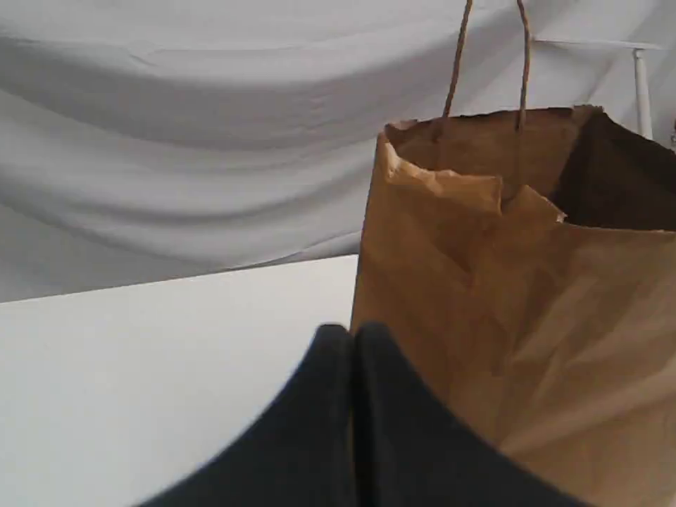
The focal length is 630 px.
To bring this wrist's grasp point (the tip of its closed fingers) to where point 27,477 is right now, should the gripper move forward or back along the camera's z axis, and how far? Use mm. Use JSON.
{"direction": "forward", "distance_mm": 353}

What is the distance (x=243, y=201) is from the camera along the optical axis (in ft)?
4.278

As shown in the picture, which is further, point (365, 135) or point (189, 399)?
point (365, 135)

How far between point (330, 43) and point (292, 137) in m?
0.200

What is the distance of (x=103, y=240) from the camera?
126.4 cm

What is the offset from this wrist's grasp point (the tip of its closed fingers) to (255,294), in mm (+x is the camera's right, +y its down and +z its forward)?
(-95, 24, 592)

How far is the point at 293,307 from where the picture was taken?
0.699 m

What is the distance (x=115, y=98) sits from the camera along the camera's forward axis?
3.700ft

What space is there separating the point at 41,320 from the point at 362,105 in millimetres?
792

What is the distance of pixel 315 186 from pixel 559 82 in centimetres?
58.7

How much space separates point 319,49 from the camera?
1.171 metres

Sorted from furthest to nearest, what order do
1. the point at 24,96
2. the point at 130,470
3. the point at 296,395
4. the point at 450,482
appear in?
the point at 24,96 → the point at 130,470 → the point at 296,395 → the point at 450,482

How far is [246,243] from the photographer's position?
1.353m

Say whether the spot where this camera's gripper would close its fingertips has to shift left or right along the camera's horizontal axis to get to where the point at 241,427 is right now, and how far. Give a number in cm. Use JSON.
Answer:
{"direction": "left", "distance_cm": 8.2}

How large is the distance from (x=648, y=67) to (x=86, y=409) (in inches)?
55.07

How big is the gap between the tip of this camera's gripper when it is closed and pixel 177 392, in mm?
477

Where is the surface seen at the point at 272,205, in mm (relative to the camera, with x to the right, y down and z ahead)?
(-138, -101, 1326)

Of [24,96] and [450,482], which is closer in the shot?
[450,482]

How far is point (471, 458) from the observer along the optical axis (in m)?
0.073

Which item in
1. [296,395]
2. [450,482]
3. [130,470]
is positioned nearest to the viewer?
[450,482]

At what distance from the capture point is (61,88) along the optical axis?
1.097 metres

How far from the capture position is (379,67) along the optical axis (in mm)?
1225

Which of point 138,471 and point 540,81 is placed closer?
point 138,471

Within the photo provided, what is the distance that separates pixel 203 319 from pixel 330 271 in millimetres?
175

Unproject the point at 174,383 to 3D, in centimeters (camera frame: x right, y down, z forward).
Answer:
(-14.5, 11.5, 57.6)

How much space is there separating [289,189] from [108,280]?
41.1 cm

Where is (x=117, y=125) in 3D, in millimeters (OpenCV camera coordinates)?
(-404, -235, 1161)
